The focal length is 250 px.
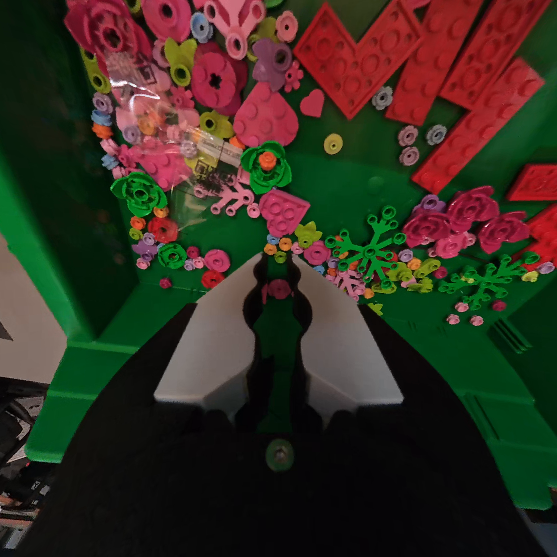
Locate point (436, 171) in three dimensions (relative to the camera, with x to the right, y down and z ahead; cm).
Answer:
(7.2, -4.9, 11.4)

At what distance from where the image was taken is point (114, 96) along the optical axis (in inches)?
4.00

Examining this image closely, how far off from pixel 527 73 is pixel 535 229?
0.076 m

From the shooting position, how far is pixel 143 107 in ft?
0.320

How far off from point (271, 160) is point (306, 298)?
0.061 m

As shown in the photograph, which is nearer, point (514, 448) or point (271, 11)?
point (271, 11)

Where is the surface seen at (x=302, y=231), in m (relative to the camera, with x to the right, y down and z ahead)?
(0.013, -0.026, 0.137)

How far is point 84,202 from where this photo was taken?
113 mm

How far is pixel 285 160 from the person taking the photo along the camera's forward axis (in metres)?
0.112

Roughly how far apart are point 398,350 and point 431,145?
91 mm

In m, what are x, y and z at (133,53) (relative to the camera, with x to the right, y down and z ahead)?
(-0.050, -0.078, 0.087)

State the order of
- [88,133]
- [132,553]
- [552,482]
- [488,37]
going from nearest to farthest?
[132,553], [488,37], [88,133], [552,482]

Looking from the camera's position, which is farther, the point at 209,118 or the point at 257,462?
the point at 209,118

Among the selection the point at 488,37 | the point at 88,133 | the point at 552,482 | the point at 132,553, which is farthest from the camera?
the point at 552,482

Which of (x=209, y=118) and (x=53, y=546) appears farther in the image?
(x=209, y=118)

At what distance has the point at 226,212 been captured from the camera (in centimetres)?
13.6

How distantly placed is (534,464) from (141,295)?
246 millimetres

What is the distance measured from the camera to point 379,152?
0.113 metres

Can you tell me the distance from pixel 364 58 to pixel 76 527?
0.474 feet

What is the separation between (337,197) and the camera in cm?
12.7

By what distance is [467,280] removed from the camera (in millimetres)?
153

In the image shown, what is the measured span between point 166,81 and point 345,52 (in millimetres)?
68

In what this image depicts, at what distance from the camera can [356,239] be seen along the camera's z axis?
0.142m
